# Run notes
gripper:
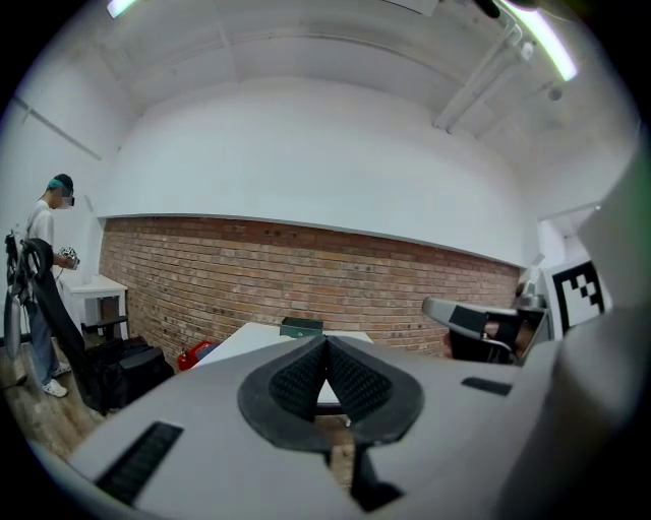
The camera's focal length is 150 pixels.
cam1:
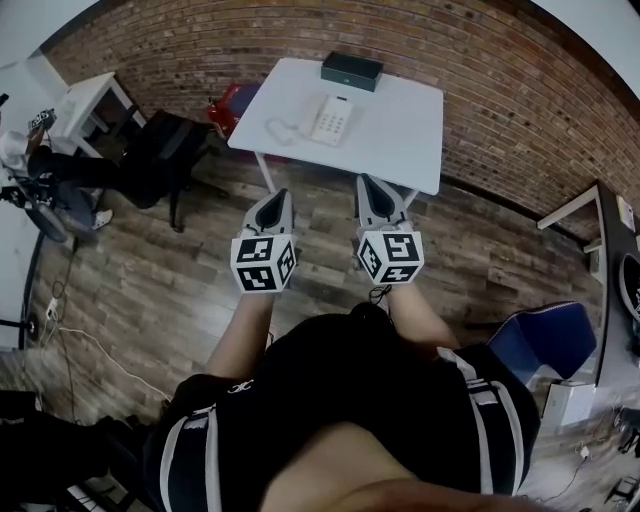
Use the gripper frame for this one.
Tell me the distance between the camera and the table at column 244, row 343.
65.4cm
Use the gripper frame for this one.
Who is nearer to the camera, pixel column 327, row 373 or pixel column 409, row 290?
pixel column 327, row 373
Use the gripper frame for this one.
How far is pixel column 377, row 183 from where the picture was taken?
96.2cm
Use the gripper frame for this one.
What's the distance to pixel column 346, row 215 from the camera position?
92.7cm
